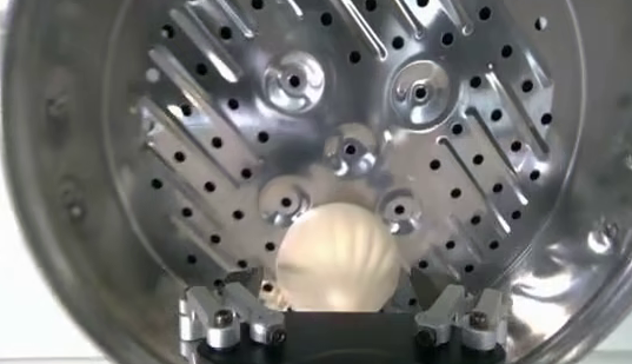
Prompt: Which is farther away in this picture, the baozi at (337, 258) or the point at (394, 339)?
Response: the baozi at (337, 258)

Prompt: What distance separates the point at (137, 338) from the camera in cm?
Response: 19.5 cm

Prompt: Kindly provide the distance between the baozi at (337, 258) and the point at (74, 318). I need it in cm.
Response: 13.7 cm

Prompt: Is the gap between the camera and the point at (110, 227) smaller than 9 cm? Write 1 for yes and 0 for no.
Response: 0

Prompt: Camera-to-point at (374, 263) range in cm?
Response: 22.5 cm

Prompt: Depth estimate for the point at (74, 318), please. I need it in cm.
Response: 17.9 cm

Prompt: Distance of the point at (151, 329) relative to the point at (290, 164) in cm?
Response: 12.6 cm

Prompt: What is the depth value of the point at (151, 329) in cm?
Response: 22.5 cm

